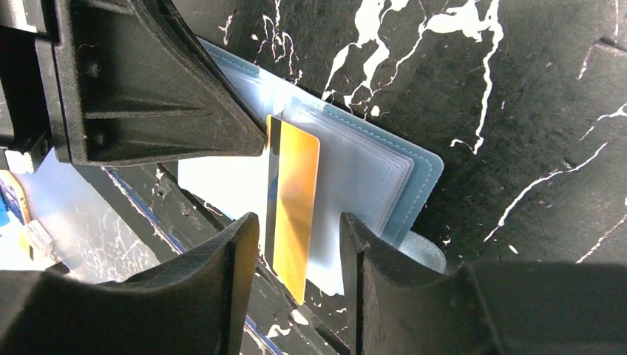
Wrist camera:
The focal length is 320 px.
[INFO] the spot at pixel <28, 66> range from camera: 106 mm
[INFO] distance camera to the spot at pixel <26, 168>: 109 mm
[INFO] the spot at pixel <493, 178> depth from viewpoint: 122 mm
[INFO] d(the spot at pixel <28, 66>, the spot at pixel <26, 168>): 34 mm
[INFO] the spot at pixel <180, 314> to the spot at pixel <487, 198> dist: 117 mm
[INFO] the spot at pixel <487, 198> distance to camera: 126 mm
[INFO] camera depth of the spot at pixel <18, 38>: 102 mm
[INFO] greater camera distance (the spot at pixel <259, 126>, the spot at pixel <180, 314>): the spot at pixel <259, 126>
